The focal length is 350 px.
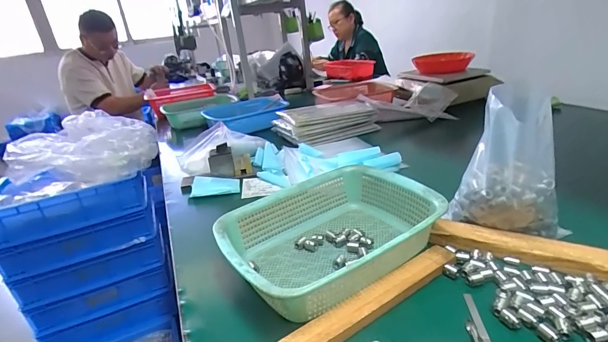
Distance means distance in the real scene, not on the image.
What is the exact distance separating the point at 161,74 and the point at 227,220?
1647 mm

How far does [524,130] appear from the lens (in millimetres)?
424

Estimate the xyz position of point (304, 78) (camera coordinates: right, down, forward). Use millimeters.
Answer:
(5, -473, 1774)

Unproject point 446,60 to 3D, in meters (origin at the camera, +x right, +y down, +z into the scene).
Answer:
(0.495, -0.384, 1.211)

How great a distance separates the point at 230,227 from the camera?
53.1cm

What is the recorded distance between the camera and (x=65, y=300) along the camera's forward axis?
3.348 feet

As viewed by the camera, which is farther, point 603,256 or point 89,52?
point 89,52

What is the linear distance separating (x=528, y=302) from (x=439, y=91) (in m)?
0.82

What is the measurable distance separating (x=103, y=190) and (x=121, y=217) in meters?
0.10

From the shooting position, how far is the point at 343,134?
1.05 metres

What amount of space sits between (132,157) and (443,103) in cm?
95.8

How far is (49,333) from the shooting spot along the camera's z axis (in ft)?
3.33

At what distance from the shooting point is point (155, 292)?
112.7cm

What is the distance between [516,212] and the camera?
47.7 cm

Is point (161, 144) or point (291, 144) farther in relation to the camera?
point (161, 144)

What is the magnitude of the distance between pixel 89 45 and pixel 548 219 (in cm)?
193.2

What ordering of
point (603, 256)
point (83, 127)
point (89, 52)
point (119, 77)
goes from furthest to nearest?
point (119, 77) → point (89, 52) → point (83, 127) → point (603, 256)

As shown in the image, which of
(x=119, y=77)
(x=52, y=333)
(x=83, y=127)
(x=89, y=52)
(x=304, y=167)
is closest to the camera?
(x=304, y=167)

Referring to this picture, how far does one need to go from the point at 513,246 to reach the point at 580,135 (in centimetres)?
78.9

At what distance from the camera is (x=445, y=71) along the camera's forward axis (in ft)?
3.98

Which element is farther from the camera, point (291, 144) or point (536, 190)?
point (291, 144)

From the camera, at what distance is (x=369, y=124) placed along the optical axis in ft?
3.48

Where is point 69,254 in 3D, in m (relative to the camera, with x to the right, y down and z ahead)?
(-0.660, 0.235, 0.982)
